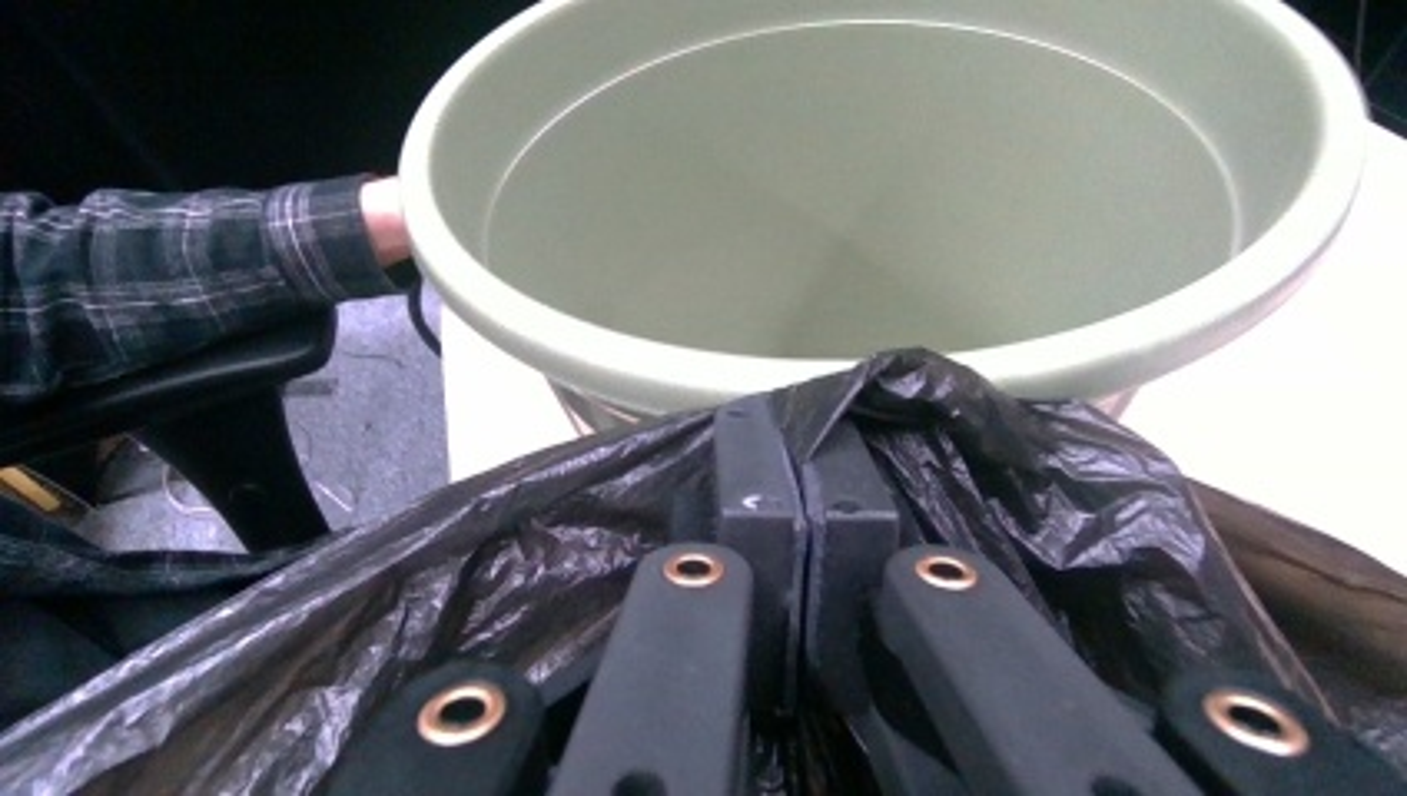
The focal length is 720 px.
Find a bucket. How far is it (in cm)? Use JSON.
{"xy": [744, 190], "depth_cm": 26.8}
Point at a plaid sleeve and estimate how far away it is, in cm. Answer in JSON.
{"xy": [144, 273], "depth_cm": 40.2}
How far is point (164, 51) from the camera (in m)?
1.05
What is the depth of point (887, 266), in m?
0.28
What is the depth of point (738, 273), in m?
0.28
